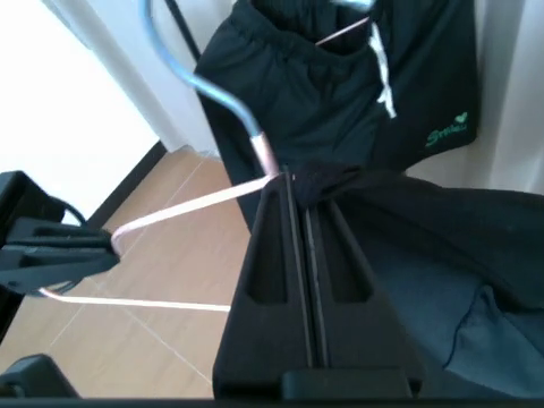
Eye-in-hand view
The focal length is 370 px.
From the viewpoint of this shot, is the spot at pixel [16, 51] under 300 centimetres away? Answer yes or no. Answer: Yes.
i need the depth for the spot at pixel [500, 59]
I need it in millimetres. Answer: ~618 millimetres.
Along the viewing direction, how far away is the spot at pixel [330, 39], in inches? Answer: ~21.7 inches.
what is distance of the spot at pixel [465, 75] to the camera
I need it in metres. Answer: ~0.644 metres.
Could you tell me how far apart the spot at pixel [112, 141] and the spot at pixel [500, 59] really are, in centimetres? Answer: ~164.0 centimetres.
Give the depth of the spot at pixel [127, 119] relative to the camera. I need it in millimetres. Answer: ~1792 millimetres.
